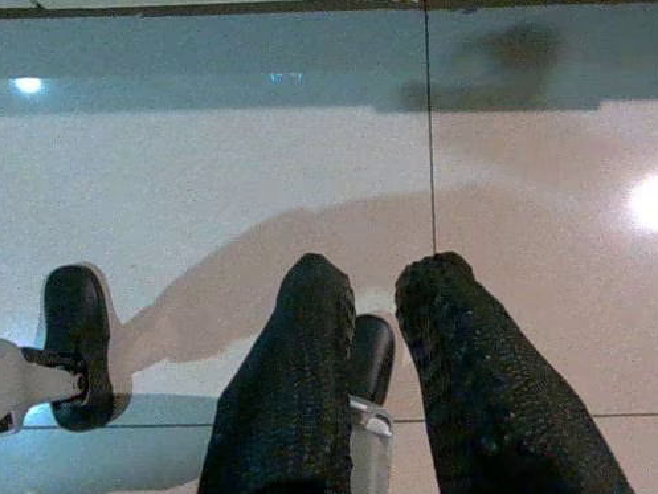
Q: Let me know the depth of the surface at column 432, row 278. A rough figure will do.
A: 9 centimetres
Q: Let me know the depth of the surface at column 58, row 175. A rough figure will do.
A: 64 centimetres
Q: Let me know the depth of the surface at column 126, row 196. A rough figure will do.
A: 64 centimetres
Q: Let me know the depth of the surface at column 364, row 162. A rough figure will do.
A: 62 centimetres
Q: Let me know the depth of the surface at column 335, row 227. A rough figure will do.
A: 62 centimetres
